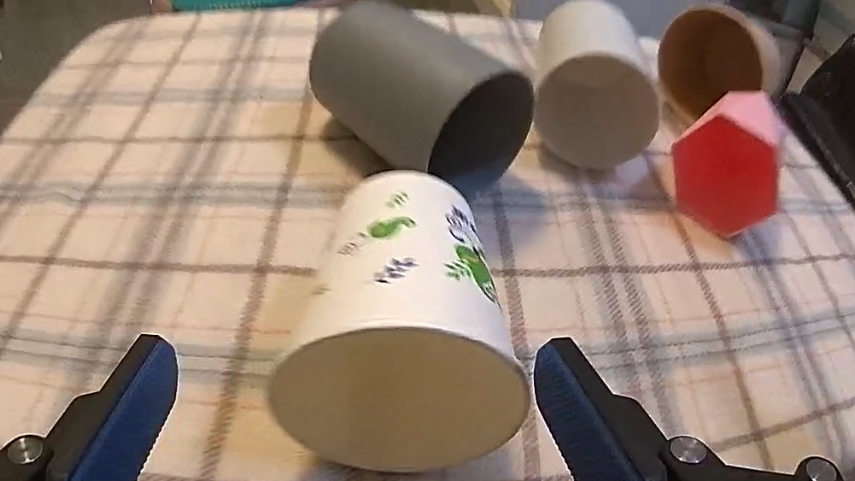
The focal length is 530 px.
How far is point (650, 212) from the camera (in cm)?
25.1
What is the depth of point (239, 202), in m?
0.247
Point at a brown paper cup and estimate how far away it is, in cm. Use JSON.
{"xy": [712, 50], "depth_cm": 32.0}
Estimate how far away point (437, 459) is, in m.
0.130
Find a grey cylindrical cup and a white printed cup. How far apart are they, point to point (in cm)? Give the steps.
Grey cylindrical cup: at (442, 108), depth: about 20.7 cm
White printed cup: at (399, 371), depth: about 11.4 cm
Offset across the image: about 7.9 cm
Depth offset = 20.7 - 11.4 = 9.3 cm
Distance = sqrt(offset across the image^2 + depth offset^2) = sqrt(7.9^2 + 9.3^2) = 12.2 cm
